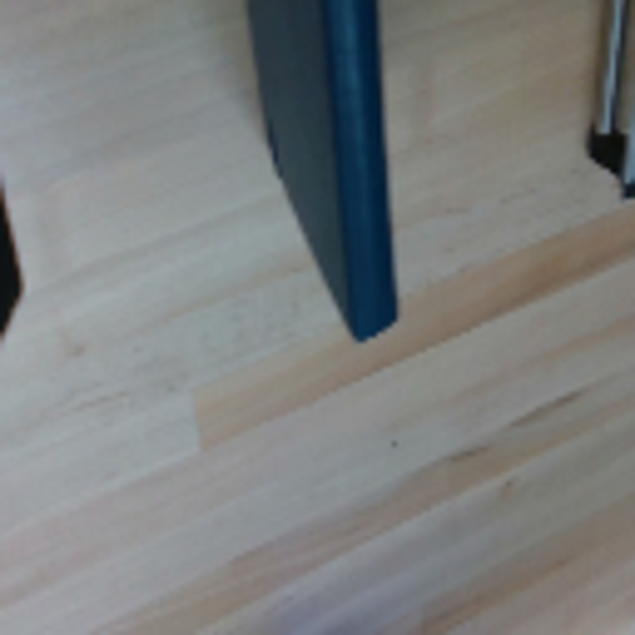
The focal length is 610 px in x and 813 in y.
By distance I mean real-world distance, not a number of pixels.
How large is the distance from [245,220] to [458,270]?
13.9cm

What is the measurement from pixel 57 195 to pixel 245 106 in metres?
0.109

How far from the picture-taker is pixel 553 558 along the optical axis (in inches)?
21.29

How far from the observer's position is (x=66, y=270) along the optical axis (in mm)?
349

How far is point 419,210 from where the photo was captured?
378 millimetres

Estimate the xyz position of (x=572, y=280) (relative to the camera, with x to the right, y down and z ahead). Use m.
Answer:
(0.178, -0.019, 0.432)

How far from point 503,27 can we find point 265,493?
271 mm

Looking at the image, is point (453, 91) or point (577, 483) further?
point (577, 483)

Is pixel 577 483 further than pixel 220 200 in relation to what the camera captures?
Yes

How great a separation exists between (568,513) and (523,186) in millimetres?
247

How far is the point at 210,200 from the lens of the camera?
36.1cm

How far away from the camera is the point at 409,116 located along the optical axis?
14.00 inches

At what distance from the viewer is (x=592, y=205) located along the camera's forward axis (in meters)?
0.415

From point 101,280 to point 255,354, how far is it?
0.330ft

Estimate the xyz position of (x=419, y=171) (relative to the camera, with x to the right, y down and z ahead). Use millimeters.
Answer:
(61, -65, 369)

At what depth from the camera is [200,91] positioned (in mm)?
341

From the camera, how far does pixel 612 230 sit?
0.428 m

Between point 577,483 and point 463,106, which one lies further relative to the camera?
point 577,483

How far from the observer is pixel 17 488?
14.81 inches

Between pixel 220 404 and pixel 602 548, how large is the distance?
379mm

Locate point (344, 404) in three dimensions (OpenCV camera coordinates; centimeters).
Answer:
(1.8, 4.6, 42.8)
